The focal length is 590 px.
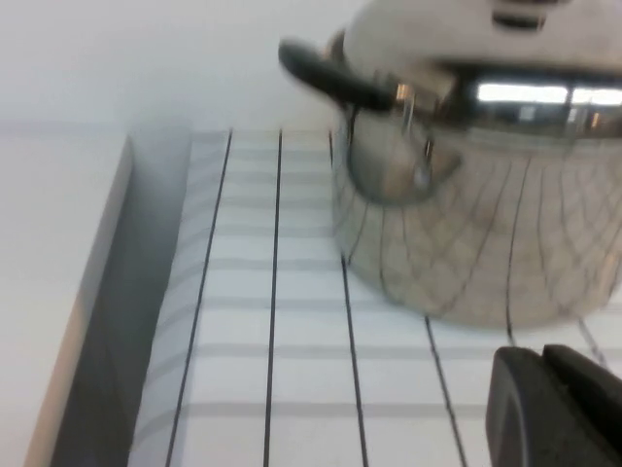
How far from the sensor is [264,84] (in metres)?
0.567

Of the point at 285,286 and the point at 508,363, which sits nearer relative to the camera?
the point at 508,363

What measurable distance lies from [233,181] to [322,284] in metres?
0.158

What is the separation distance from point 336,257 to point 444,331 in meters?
0.099

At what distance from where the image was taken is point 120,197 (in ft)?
1.761

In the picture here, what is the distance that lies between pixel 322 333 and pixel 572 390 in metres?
0.278

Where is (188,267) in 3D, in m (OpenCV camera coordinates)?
(-0.086, 0.019, 0.426)

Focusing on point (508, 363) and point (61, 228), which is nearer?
point (508, 363)

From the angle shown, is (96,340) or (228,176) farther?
(96,340)

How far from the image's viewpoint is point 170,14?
0.528 meters

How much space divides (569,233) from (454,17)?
146mm

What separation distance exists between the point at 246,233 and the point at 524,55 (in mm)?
234

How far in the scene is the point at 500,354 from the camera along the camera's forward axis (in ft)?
0.358

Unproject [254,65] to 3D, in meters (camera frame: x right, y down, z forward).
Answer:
(-0.050, -0.166, 0.557)

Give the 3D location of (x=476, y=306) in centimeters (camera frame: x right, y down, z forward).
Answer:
(10.3, 4.0, 35.9)

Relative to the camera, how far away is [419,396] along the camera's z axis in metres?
0.327

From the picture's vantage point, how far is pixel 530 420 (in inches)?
3.27

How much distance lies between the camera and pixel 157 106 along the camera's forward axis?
0.576 m

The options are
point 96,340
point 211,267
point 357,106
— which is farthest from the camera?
point 96,340

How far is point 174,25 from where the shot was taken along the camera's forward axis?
53.4 centimetres

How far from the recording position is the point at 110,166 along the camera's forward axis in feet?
1.770

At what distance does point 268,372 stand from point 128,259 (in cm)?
38.7

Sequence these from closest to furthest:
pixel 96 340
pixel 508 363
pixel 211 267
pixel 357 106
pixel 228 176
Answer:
pixel 508 363 → pixel 357 106 → pixel 211 267 → pixel 228 176 → pixel 96 340
